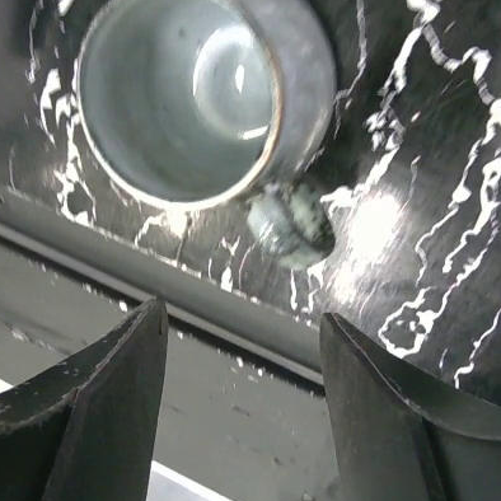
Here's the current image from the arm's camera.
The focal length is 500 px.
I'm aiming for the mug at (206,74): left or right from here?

left

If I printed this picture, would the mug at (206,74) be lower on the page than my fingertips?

no

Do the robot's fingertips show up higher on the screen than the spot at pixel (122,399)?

yes

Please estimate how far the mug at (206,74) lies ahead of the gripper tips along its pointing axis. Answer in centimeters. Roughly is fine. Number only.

15

